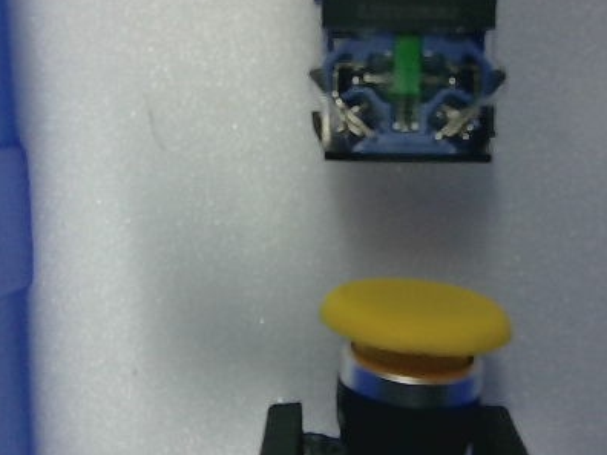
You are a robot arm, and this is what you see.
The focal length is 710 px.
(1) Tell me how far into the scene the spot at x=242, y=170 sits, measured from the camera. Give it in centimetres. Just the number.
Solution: 17
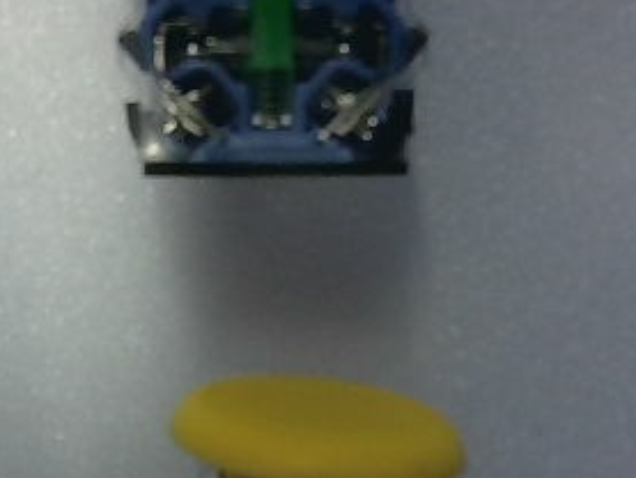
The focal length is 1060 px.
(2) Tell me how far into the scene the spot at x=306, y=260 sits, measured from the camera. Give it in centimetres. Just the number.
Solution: 16
